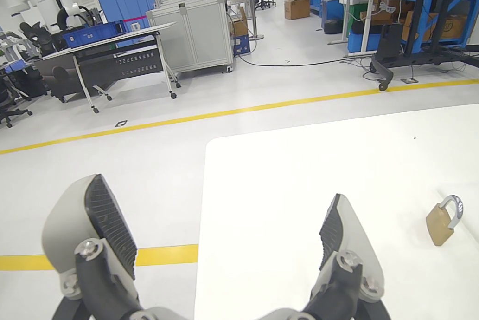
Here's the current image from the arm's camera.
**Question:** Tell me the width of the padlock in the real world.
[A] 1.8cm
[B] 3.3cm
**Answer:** B

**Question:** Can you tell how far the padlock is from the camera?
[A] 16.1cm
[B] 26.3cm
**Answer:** B

